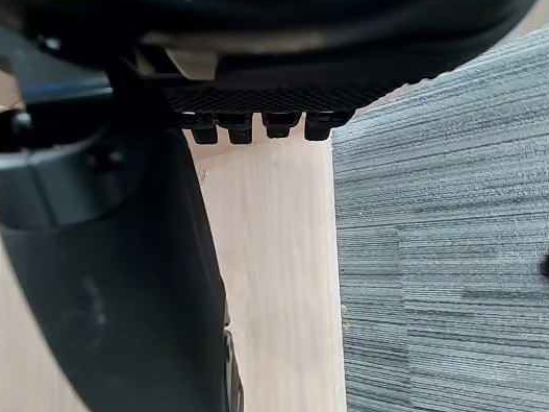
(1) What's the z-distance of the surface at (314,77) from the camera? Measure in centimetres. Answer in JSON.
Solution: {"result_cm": 6.8}
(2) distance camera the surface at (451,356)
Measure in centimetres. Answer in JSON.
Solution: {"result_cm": 55.8}
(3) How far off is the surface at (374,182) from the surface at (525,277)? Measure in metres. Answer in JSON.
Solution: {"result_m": 0.297}
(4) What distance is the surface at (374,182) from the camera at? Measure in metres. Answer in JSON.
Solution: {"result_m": 0.664}
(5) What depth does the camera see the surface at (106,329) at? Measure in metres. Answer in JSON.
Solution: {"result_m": 0.054}
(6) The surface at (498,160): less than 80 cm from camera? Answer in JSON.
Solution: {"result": true}
